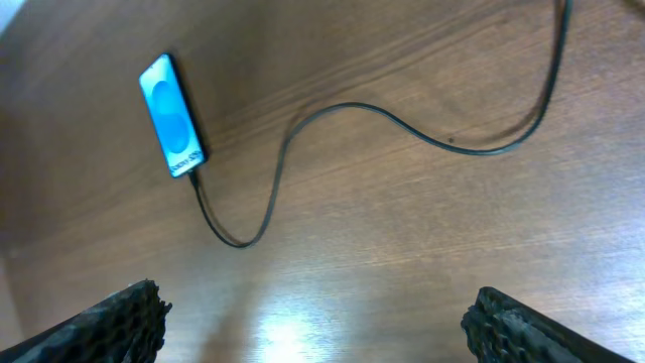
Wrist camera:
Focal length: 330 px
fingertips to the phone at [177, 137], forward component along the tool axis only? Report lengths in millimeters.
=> 356
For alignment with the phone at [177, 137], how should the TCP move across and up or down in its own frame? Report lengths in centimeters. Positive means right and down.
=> (-19.6, 6.1)
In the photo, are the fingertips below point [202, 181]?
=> yes
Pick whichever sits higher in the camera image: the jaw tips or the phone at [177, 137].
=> the phone at [177, 137]
